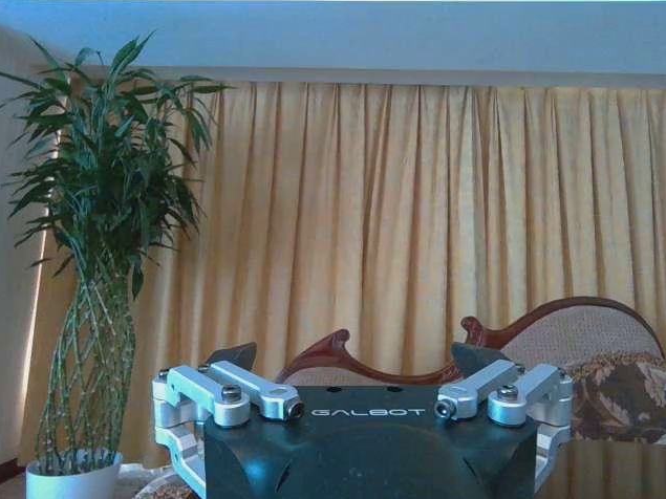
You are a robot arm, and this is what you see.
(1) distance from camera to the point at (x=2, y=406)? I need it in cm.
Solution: About 218.8 centimeters
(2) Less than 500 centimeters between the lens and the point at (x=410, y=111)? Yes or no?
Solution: Yes
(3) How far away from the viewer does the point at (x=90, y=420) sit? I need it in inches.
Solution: About 65.8 inches
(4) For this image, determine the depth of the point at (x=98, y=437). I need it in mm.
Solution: About 1690 millimeters
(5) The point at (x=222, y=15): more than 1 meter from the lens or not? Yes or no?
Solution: Yes
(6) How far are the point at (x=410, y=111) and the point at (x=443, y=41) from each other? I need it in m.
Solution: About 0.544 meters
